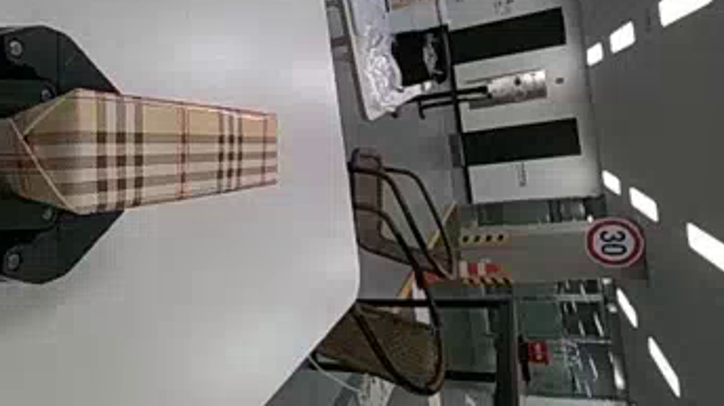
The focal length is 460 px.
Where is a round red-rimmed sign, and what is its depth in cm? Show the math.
Pixel: (615, 240)
Edge pixels: (615, 219), (615, 266)
Span in the image = 266 - 219 = 47 px
Actual span: about 42.9 cm
Distance from the camera = focal length * actual span / span in the image = 460 * 42.9 / 47 = 419.9 cm
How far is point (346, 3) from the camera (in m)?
1.080
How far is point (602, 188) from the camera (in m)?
9.070
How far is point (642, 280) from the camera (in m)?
6.735
